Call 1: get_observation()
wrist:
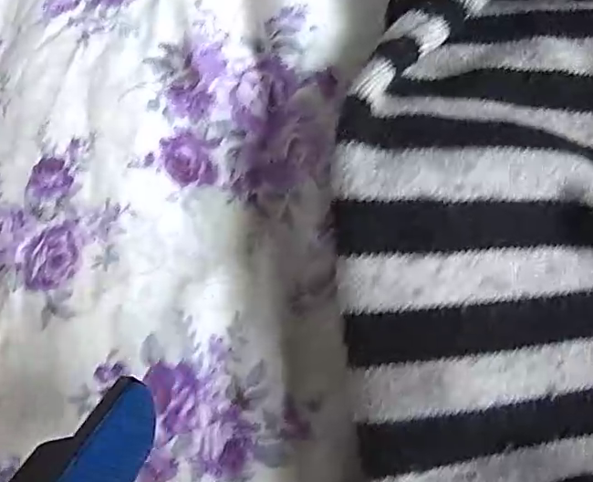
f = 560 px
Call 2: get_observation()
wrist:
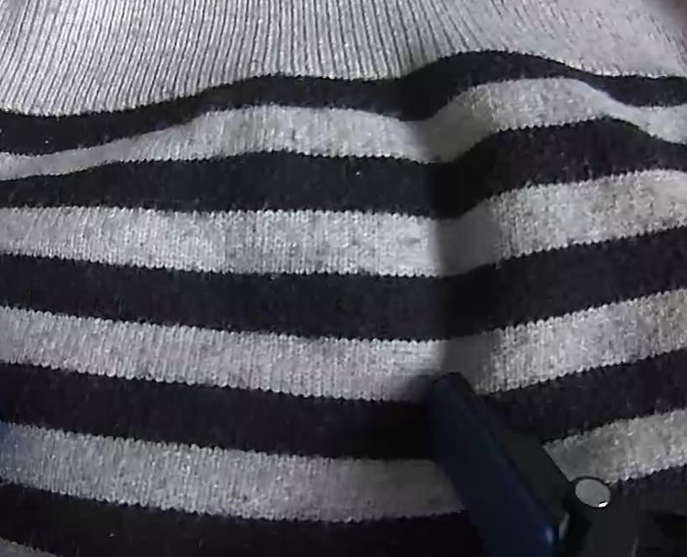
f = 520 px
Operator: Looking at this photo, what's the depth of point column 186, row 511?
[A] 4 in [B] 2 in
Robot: [A]
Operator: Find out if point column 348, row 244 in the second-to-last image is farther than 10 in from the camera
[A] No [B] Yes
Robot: [A]
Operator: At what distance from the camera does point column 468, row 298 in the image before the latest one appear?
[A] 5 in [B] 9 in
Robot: [A]
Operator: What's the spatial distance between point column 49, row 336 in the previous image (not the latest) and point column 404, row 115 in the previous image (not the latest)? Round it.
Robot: 5 in
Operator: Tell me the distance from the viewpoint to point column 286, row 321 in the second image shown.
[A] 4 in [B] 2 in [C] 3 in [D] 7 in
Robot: [A]
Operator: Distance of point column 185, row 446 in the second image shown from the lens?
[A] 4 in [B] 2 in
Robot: [A]
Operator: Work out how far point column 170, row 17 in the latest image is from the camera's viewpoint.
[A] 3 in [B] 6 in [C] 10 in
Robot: [B]
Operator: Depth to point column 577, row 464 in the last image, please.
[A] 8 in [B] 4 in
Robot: [B]
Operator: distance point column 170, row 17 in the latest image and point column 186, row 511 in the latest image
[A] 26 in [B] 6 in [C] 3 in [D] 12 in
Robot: [B]
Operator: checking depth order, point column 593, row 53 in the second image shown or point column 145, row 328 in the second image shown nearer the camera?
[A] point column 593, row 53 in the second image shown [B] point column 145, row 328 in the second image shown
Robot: [B]
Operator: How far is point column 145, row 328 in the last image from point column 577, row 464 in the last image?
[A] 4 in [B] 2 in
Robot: [A]
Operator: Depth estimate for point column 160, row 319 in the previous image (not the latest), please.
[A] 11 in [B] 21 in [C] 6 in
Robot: [C]
